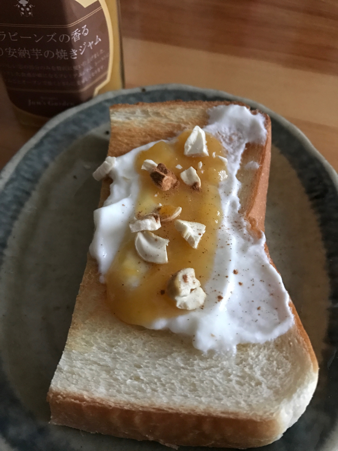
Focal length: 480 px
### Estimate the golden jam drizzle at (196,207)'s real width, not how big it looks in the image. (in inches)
1.3 inches

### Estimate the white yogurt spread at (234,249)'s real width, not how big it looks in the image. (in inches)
2.3 inches

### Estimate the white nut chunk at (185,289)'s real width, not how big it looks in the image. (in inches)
0.4 inches

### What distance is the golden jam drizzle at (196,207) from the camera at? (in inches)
7.1 inches from the camera.

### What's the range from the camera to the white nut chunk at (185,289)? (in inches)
Roughly 6.2 inches.

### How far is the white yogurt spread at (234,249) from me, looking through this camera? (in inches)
I'd estimate 6.7 inches.

